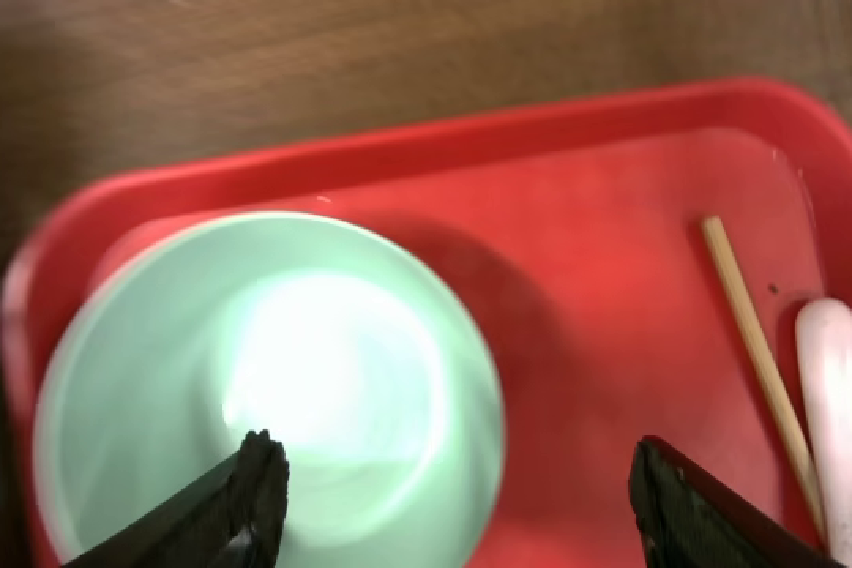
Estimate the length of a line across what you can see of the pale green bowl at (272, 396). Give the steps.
True span: about 11.9 cm
Edges: (43, 390), (499, 390)
Span in pixels = 499 - 43 = 456 px
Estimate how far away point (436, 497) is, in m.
0.17
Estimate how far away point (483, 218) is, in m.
0.19
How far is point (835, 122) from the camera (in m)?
0.18
